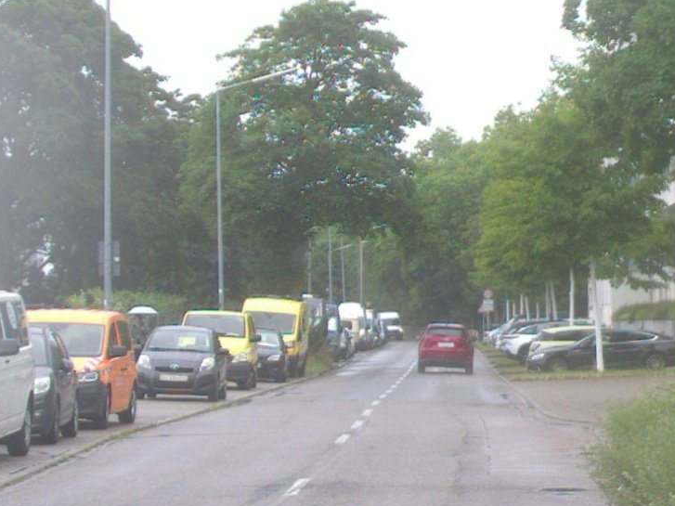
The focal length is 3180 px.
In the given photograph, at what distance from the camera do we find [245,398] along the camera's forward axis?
202 feet

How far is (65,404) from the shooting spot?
41.4 m

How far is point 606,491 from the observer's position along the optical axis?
29.2 m

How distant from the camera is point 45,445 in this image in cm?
3838

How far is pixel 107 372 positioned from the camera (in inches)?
1844

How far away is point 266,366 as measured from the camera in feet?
250

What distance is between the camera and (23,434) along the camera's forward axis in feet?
118

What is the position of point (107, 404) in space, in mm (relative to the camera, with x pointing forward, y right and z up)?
(44521, -3210, -2096)

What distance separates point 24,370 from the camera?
35.7 meters

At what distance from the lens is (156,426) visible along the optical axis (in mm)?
46356
